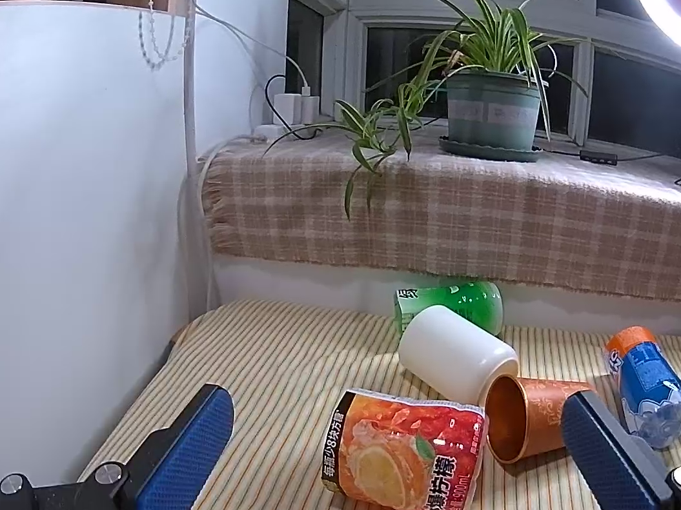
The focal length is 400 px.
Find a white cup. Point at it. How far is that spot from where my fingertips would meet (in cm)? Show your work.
Where the fingertips would meet: at (391, 383), depth: about 13.1 cm
White cup: at (457, 358), depth: about 34.0 cm
Ahead = object depth - fingertip depth = 34.0 - 13.1 = 20.9 cm
Right of the fingertips: about 5.7 cm
Down from the fingertips: about 3.4 cm
Total distance = sqrt(ahead^2 + right^2 + down^2) = sqrt(20.9^2 + 5.7^2 + 3.4^2) = 21.9 cm
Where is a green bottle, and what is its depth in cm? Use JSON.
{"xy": [476, 300], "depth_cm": 43.7}
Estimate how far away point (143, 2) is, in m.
0.30
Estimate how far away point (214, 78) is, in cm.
47.3
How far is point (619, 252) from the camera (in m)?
0.43
